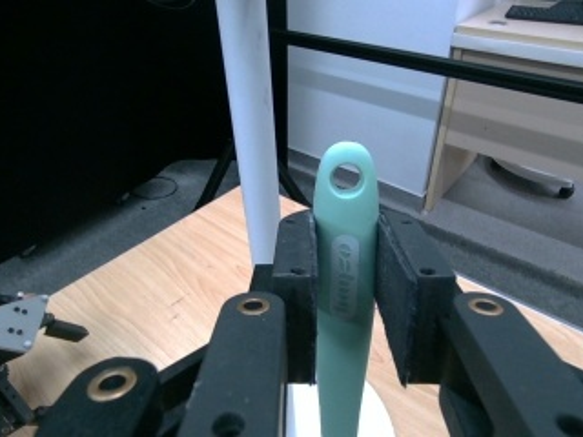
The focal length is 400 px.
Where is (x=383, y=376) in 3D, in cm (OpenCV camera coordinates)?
(10.5, 17.9, 44.3)

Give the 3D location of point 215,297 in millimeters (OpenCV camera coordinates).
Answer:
(-102, 108, 547)

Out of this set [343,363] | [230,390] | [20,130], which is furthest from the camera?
[20,130]

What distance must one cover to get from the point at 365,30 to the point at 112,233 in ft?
4.140

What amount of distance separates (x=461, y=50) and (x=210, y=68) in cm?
106.5

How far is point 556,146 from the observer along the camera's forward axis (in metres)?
1.227

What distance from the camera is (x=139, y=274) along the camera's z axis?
1.935 feet

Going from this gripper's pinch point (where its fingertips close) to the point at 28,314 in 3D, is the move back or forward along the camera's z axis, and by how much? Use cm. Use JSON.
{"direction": "forward", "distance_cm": 25.9}

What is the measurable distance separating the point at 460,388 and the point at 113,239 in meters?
1.705

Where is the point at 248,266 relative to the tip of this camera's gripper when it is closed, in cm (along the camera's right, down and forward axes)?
(-7.7, 6.5, 48.1)

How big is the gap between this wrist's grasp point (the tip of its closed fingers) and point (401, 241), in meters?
0.027

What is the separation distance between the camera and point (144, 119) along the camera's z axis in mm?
1625

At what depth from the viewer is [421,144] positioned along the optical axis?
150.4cm

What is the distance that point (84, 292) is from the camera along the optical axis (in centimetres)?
56.7

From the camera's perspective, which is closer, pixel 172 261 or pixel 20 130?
pixel 172 261

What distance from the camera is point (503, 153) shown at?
1.348 meters

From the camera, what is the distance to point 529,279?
1343 millimetres

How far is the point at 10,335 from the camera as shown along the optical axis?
351 mm

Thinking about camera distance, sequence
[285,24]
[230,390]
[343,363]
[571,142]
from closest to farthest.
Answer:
[230,390]
[343,363]
[571,142]
[285,24]

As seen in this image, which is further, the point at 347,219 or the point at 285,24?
the point at 285,24

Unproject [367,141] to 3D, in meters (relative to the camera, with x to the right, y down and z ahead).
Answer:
(0.321, -0.327, 1.660)

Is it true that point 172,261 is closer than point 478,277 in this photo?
Yes

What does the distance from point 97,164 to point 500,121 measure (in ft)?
4.812

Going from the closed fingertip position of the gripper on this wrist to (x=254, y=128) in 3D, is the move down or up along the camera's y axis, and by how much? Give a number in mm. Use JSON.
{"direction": "up", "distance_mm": 46}

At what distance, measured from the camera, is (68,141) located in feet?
4.620

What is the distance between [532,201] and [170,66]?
1.656 meters

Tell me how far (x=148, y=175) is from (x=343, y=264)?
1.783 metres
